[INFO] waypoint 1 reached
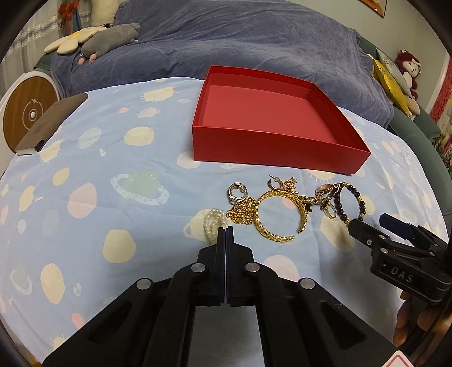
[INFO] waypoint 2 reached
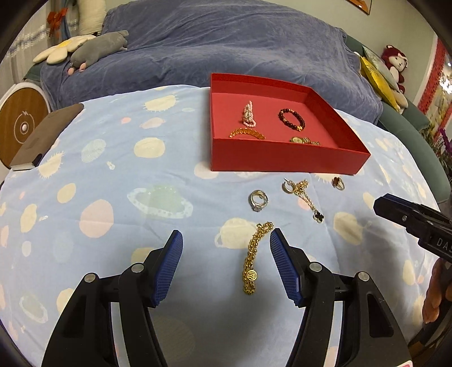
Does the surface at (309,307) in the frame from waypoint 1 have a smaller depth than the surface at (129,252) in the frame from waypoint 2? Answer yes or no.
Yes
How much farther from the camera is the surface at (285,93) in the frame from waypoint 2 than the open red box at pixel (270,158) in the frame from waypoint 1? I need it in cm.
15.3 cm
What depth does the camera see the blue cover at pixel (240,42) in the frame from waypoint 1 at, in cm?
73.3 cm
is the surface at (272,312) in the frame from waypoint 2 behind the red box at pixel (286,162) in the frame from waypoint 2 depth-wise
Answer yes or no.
No
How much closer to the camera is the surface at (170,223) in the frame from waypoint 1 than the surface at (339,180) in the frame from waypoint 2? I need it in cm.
6.9 cm
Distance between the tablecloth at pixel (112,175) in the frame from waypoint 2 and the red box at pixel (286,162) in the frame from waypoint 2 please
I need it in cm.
21.6 cm
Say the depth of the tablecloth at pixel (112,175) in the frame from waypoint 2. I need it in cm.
18.5 cm
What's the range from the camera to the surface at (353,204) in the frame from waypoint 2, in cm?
20.3 cm
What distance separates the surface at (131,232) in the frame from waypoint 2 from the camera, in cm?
14.8 cm
